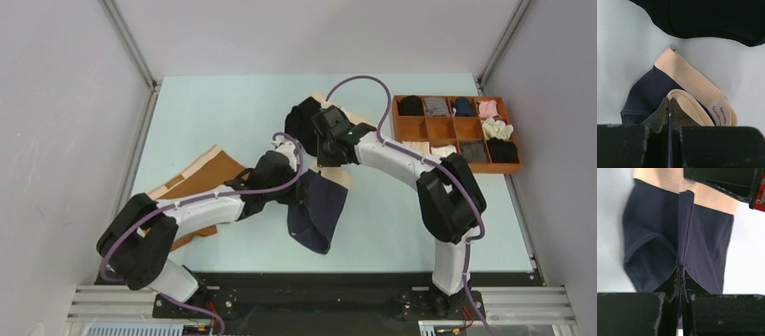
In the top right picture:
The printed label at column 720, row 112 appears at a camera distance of one hundred ninety-five millimetres.
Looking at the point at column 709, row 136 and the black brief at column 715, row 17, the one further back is the black brief at column 715, row 17.
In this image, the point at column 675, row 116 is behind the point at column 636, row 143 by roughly sixty-one millimetres.
